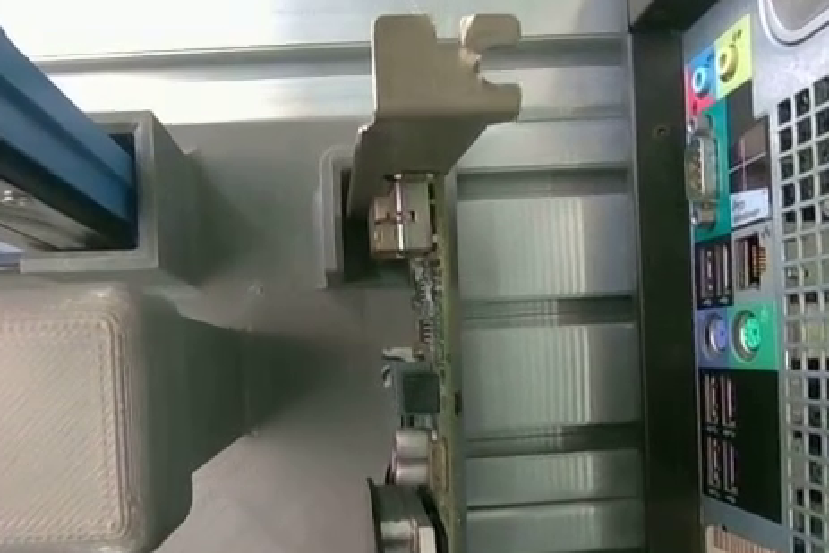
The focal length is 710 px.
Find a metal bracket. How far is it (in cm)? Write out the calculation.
Location: (437, 104)
Edge pixels: (375, 116), (516, 116)
Apparent span = 516 - 375 = 141 px
Real span ~ 1.9 cm
Depth = focal length * real span / apparent span = 710 * 1.9 / 141 = 9.6 cm
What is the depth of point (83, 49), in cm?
21.1
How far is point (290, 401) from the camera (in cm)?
21.1
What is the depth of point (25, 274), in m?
0.202
